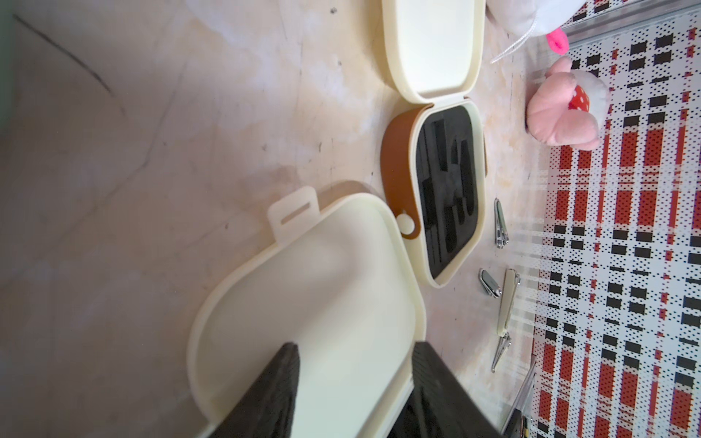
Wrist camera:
**How far back from the lens is the surface at column 582, row 256?**
56.7 cm

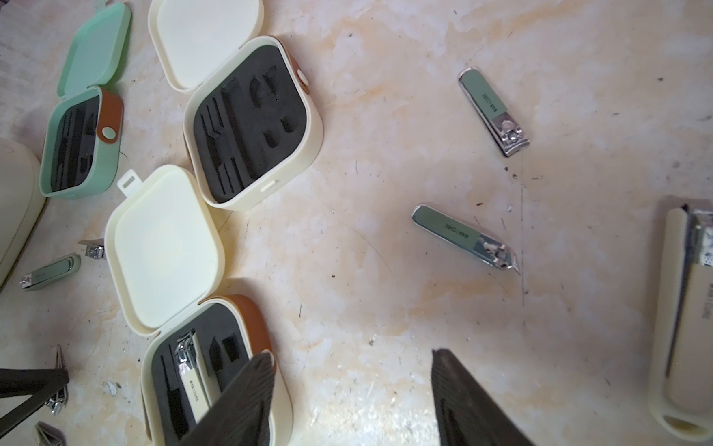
**How far back from the lens is the surface at column 277, row 16?**
24.0 cm

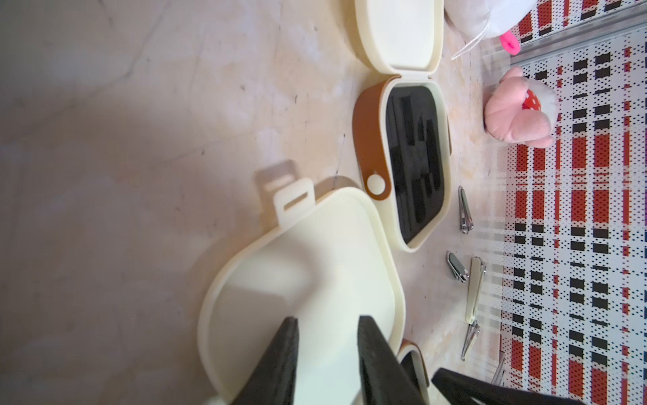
**How far back from the lens is the surface at column 587, row 274?**
49.6 cm

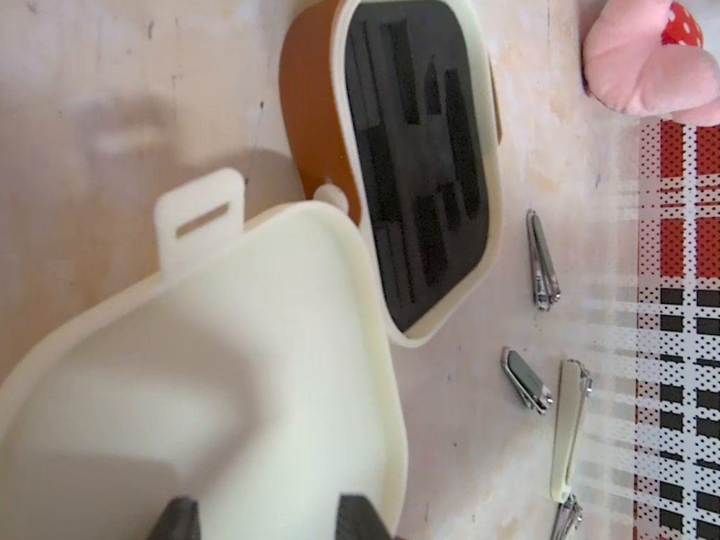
**How far back from the lens is the surface at column 206, row 490?**
10.7 cm

